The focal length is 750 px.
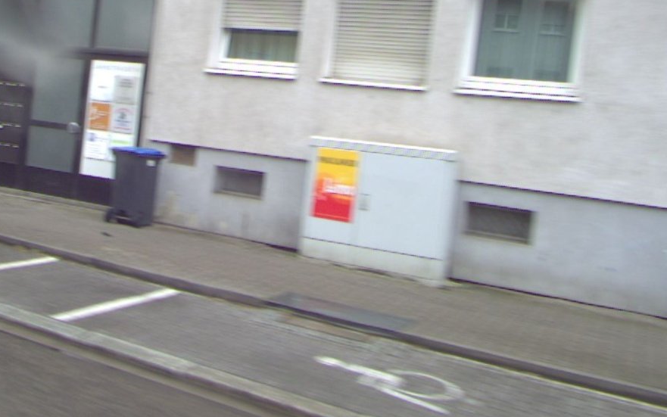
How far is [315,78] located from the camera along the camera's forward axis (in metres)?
9.94

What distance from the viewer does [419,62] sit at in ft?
32.1

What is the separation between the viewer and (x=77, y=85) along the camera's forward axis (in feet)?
37.0

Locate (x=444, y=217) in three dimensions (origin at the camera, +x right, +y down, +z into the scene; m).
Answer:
(1.23, 0.09, 9.01)

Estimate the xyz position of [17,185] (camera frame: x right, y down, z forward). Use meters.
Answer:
(-5.19, -0.35, 11.69)

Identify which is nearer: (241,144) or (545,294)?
(545,294)

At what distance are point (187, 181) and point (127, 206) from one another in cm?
98

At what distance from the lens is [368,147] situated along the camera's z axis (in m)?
9.21

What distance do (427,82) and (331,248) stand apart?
7.79ft

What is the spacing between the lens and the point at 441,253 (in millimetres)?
9031

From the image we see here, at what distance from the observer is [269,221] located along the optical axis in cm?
1022

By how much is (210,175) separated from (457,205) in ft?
10.9

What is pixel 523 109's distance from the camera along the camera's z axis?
9275 mm

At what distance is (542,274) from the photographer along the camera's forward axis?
9297mm

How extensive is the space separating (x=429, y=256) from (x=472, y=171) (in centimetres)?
118

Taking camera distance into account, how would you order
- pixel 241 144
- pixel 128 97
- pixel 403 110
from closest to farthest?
pixel 403 110 < pixel 241 144 < pixel 128 97

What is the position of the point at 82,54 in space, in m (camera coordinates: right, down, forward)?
(-3.97, -2.34, 11.28)

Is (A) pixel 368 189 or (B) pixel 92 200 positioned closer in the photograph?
(A) pixel 368 189

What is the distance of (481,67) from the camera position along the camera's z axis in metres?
9.87

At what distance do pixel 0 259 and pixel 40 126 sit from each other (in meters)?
4.75

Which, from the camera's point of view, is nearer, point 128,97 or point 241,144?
point 241,144

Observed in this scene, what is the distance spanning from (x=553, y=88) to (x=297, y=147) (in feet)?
10.4

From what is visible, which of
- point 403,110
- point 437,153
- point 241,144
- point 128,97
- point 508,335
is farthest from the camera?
point 128,97
